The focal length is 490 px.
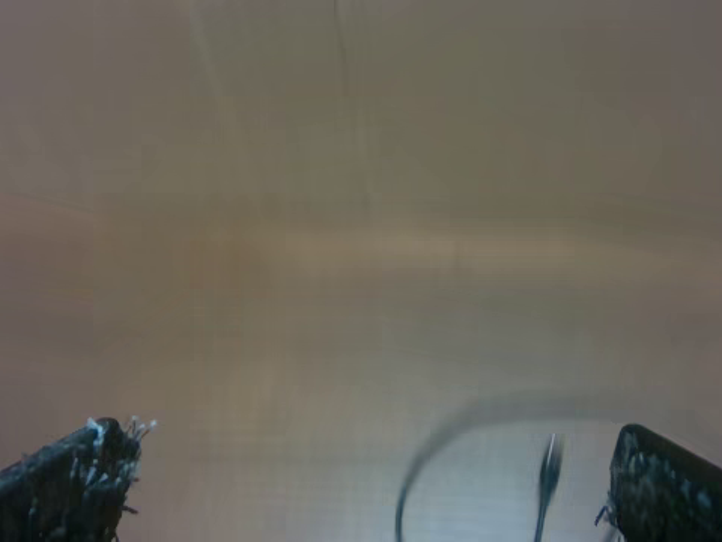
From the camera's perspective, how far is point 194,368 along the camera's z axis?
52.0cm

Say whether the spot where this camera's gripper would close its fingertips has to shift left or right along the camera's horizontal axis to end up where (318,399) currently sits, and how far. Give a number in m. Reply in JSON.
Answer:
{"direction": "left", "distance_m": 0.044}

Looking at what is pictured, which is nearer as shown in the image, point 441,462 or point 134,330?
point 441,462

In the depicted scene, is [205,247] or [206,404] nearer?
[206,404]

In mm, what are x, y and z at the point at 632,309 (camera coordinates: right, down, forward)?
(279, 39, 489)

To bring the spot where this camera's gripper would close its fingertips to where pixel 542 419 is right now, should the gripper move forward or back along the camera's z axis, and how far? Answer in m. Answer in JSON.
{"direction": "forward", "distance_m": 0.334}

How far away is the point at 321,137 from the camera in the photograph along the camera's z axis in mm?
508

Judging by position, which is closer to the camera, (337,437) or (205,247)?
(337,437)

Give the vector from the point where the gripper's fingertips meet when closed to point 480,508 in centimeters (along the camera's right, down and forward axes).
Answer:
(9.4, 15.7, 29.4)

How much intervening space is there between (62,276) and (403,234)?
449 millimetres

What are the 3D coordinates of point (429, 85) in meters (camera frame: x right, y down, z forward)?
(0.062, -0.168, 0.437)

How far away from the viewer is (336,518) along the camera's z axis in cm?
40.1

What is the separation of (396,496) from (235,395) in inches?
7.41

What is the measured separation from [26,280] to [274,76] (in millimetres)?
449

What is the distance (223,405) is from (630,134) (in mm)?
459

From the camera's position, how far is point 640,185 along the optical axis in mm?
461

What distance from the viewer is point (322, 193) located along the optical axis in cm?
56.2

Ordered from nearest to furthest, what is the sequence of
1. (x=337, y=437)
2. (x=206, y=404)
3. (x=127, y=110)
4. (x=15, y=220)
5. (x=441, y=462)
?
(x=441, y=462)
(x=337, y=437)
(x=206, y=404)
(x=127, y=110)
(x=15, y=220)

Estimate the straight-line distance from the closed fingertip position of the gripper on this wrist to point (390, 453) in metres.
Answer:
0.358

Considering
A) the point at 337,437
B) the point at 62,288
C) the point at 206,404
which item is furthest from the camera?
the point at 62,288

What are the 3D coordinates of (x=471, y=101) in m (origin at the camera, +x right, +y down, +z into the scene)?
(0.101, -0.154, 0.440)

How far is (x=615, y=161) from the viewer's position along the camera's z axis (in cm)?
44.8

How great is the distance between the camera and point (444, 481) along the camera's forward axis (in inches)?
16.05

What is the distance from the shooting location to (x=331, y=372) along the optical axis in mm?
493

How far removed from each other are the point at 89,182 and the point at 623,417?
66.7cm

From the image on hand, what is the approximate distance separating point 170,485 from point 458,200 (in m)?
0.393

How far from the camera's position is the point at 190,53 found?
46.9 centimetres
